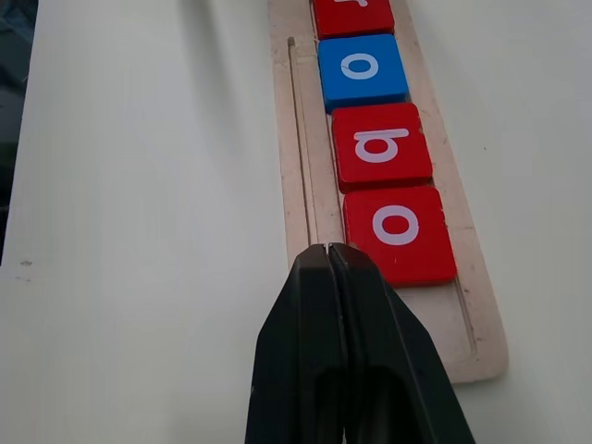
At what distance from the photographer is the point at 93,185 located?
14.4cm

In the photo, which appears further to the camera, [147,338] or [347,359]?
[147,338]

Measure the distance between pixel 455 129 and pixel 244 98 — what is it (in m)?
0.086

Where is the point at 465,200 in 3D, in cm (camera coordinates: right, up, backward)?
(6.1, 0.7, -12.8)

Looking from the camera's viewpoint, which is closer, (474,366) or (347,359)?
(347,359)

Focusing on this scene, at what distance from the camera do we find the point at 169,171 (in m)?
0.144

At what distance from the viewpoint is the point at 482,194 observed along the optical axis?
132mm

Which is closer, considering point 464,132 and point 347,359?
point 347,359

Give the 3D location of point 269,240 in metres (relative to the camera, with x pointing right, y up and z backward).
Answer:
(-0.008, -0.007, -0.131)

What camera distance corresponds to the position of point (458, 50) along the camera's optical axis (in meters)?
0.156

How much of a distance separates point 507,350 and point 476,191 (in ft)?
0.182

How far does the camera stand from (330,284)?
0.073 meters

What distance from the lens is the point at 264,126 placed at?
5.82 inches

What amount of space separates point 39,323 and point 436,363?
0.131 meters

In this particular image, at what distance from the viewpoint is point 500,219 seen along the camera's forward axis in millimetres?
129

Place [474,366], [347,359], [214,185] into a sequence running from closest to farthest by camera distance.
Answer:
1. [347,359]
2. [474,366]
3. [214,185]

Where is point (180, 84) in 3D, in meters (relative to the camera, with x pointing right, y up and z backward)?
(-0.048, 0.060, -0.158)

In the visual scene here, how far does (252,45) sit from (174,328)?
0.124m

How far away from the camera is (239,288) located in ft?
0.413

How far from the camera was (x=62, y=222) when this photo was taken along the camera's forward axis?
5.50 inches

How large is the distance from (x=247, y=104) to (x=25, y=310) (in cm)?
11.4

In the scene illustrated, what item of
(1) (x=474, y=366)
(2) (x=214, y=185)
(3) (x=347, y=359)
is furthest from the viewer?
(2) (x=214, y=185)
